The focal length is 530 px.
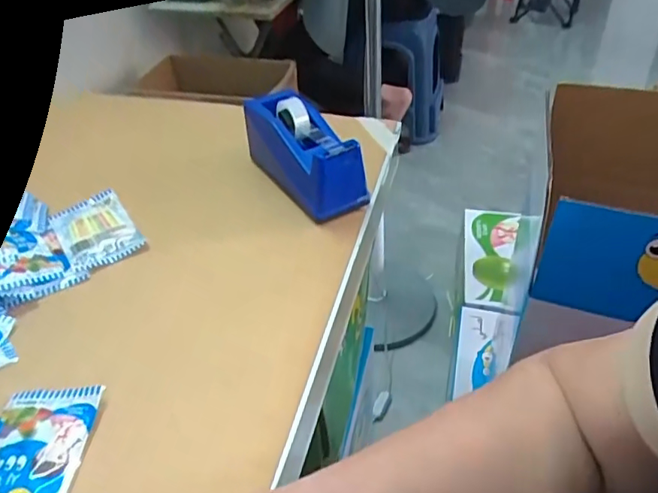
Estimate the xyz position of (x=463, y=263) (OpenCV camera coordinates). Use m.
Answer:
(0.319, 0.040, 1.256)

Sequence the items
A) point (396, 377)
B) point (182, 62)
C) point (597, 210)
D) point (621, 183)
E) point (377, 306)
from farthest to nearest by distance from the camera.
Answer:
point (182, 62), point (377, 306), point (396, 377), point (621, 183), point (597, 210)

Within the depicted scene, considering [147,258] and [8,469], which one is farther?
[147,258]

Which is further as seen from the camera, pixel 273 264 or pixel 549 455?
pixel 273 264

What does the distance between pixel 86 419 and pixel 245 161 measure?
34.1 centimetres

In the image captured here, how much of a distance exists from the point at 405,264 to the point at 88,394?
3.334 ft

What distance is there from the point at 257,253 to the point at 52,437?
0.707 feet

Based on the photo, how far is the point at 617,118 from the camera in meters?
0.53

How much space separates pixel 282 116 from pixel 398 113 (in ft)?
4.16

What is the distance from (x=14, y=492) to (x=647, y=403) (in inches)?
13.45

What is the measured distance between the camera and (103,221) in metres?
0.50

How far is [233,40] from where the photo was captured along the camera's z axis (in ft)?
5.62

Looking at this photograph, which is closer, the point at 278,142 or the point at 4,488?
the point at 4,488

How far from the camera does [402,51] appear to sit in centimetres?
156.8

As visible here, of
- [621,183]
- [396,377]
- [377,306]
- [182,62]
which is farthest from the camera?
[182,62]

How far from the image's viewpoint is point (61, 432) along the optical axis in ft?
1.09

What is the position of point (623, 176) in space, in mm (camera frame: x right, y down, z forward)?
(322, -77, 577)

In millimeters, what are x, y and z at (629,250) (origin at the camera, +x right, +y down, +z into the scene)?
(234, 3, 411)

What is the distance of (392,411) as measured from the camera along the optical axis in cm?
105.2

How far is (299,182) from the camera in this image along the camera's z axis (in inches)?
19.43

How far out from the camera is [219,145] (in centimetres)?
64.4

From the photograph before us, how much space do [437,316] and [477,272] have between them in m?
0.24

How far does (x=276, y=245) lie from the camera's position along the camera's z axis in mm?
480
